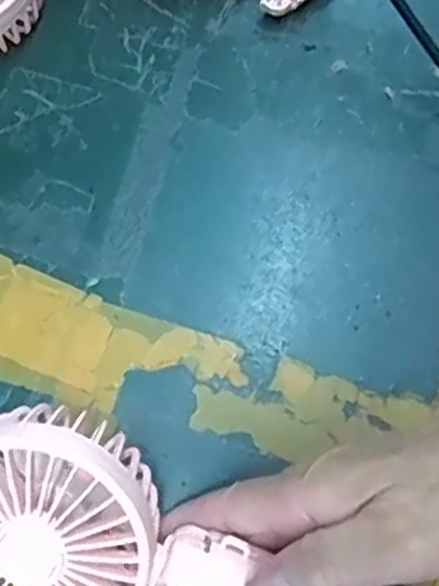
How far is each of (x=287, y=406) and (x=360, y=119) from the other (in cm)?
15.5

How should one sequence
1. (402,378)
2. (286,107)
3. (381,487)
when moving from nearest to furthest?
(381,487) → (402,378) → (286,107)

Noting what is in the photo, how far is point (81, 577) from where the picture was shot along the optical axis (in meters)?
0.265

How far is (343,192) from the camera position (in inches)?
14.38

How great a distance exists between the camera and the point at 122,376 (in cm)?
33.9

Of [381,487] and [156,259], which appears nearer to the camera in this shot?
[381,487]

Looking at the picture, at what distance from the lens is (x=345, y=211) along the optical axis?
1.191 ft

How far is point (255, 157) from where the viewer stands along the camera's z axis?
371 millimetres

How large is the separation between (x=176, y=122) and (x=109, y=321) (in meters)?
0.113

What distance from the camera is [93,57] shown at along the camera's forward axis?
0.385m

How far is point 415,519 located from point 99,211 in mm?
210

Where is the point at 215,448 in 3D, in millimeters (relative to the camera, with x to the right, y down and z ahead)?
(-2, 70, 332)

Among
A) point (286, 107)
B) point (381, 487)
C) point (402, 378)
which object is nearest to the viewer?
point (381, 487)

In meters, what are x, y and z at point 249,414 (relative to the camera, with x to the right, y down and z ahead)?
(0.013, 0.055, 0.336)

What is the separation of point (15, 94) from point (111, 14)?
0.238ft

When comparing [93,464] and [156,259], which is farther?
[156,259]

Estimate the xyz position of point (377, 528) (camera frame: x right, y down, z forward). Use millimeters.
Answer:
(50, 74, 236)

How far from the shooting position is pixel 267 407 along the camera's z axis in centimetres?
33.7

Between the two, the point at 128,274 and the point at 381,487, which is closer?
the point at 381,487

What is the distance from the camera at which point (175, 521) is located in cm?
29.2

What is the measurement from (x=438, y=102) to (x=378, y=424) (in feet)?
0.562

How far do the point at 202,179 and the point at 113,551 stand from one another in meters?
0.186

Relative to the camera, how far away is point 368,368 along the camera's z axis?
343mm
